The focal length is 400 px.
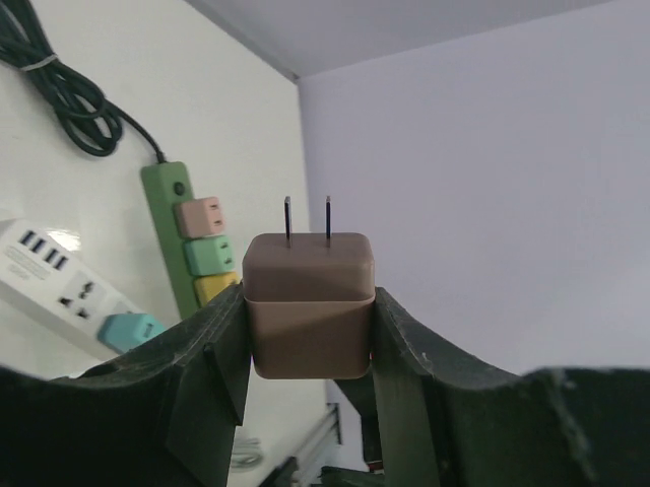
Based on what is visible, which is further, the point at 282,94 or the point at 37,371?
the point at 282,94

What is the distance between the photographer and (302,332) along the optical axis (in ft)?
0.409

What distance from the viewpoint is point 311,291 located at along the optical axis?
0.393 ft

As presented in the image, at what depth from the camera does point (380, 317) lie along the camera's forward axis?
0.115m

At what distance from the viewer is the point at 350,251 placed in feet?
0.405

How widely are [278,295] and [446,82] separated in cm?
77.8

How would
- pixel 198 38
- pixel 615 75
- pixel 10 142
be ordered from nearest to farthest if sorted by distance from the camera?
pixel 10 142 → pixel 198 38 → pixel 615 75

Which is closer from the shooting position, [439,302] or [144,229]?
[144,229]

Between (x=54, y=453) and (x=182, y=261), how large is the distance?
429 millimetres

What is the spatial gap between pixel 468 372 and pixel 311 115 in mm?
873

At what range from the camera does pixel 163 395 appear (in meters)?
0.062

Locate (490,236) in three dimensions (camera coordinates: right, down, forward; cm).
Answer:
(30.6, -2.0, 75.7)

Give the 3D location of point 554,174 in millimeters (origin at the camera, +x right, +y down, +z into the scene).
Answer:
(407, -133, 715)

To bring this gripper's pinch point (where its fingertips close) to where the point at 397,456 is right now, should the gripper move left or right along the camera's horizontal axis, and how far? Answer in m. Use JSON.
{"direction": "right", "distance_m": 0.020}

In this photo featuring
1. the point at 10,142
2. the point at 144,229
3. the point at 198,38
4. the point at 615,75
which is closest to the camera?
the point at 10,142

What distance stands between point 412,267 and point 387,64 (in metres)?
0.423

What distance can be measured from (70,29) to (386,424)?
1.491ft

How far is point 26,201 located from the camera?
326 millimetres

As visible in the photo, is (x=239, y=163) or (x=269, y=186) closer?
(x=239, y=163)

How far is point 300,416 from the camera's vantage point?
73.5 cm

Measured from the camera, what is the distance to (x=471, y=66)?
75.8 centimetres

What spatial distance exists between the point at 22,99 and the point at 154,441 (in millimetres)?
386

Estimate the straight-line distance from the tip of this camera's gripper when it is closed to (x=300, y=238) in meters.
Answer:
0.026

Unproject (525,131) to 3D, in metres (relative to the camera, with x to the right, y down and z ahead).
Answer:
(0.362, -0.214, 0.728)

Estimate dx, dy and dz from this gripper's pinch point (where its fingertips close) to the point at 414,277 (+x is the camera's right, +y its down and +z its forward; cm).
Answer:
(17.8, 4.5, 65.8)

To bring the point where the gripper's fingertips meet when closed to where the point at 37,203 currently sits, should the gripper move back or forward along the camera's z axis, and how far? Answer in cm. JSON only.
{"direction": "forward", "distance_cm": 18.4}

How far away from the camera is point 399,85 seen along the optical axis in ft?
2.657
